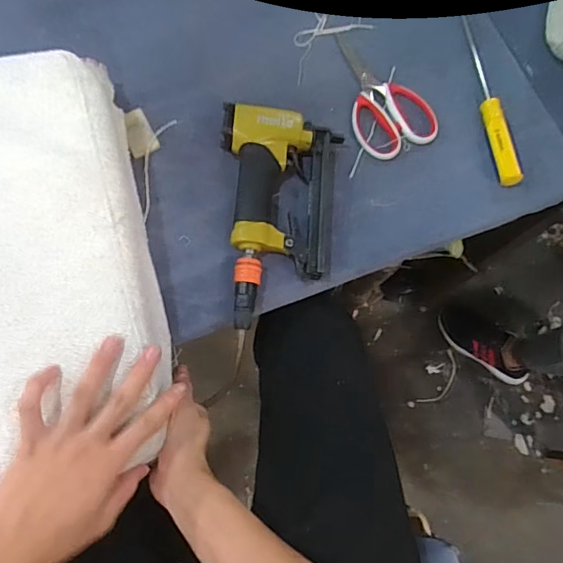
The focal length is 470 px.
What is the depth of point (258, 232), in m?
0.51
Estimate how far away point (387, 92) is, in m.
0.60
